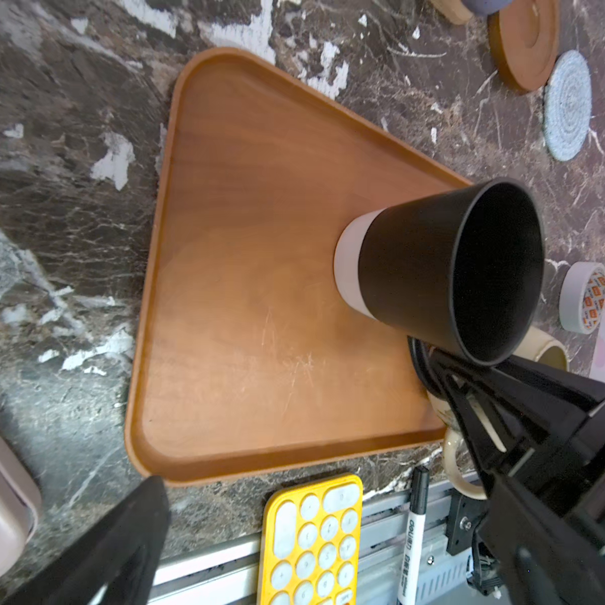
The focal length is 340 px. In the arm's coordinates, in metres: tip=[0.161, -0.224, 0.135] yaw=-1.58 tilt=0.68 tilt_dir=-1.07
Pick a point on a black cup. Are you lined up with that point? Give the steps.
Black cup: at (445, 273)
Where the gripper would land if it went straight down: (196, 368)
Error right in the image ~ 0.082 m
Error up in the image ~ 0.054 m
Image right, in the arm's axes = (cos(yaw), sin(yaw)) = (cos(-1.58), sin(-1.58)) = (-0.009, -1.000)
Image up, in the arm's axes = (-sin(yaw), cos(yaw)) = (1.000, -0.009)
Move = error right * image right + error up * image up = 0.082 * (-0.009, -1.000) + 0.054 * (1.000, -0.009) = (0.053, -0.082) m
Target = tip + move = (0.161, -0.224) + (0.053, -0.082) = (0.214, -0.306) m
Length of the move = sqrt(0.053**2 + (-0.082)**2) = 0.098 m
Lined up (within 0.02 m)? 0.098 >= 0.02, so no
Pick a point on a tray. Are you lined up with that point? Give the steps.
Tray: at (221, 236)
Where the gripper would land if it went straight down: (196, 368)
Error right in the image ~ 0.017 m
Error up in the image ~ 0.070 m
Image right, in the arm's axes = (cos(yaw), sin(yaw)) = (cos(-1.58), sin(-1.58)) = (-0.009, -1.000)
Image up, in the arm's axes = (-sin(yaw), cos(yaw)) = (1.000, -0.009)
Move = error right * image right + error up * image up = 0.017 * (-0.009, -1.000) + 0.070 * (1.000, -0.009) = (0.070, -0.018) m
Target = tip + move = (0.161, -0.224) + (0.070, -0.018) = (0.231, -0.242) m
Length of the move = sqrt(0.070**2 + (-0.018)**2) = 0.072 m
Lined up (within 0.02 m)? 0.072 >= 0.02, so no
